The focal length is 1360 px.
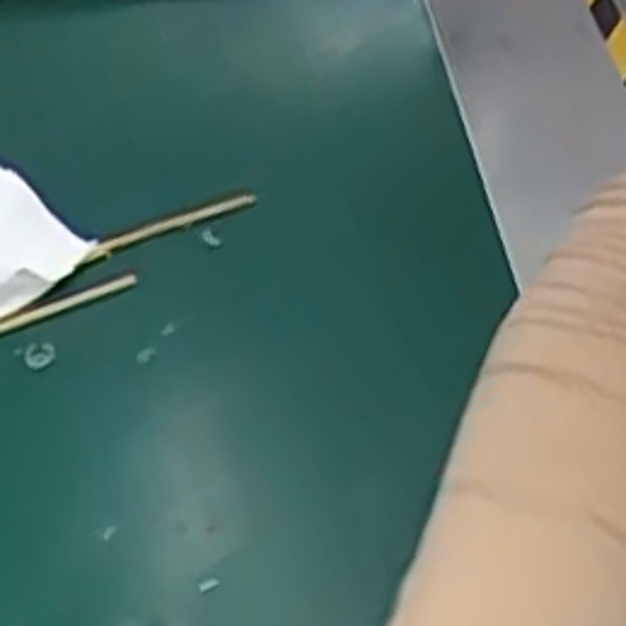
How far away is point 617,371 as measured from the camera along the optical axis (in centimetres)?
30.0

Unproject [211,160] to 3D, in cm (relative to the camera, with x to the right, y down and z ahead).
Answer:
(-4.6, -6.9, 61.0)

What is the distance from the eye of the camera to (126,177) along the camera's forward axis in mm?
592

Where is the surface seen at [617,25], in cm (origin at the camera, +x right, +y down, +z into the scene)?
(42.6, -40.3, 189.4)

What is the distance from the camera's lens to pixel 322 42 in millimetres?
606

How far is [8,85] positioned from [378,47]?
0.596 feet

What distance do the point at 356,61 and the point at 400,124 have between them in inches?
2.17

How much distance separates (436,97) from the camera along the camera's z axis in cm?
68.9

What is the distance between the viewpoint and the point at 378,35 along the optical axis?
63.8 cm

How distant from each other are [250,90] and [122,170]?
65 millimetres

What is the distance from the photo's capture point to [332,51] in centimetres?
61.4

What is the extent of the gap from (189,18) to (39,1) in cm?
6.1

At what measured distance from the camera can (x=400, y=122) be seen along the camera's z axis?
2.220ft

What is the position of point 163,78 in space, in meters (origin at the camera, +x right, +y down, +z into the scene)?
(-0.061, -0.096, 0.556)

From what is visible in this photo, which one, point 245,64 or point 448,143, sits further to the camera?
point 448,143

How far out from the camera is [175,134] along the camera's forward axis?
0.588m

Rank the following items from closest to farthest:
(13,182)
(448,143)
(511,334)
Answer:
1. (511,334)
2. (13,182)
3. (448,143)

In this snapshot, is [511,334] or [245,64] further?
[245,64]

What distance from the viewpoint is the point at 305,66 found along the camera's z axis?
605 mm

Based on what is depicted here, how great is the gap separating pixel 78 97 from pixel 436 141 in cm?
21.3

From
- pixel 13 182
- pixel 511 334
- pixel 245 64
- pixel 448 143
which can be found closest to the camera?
pixel 511 334

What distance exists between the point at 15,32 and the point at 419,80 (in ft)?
0.709

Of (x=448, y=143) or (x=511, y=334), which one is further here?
(x=448, y=143)
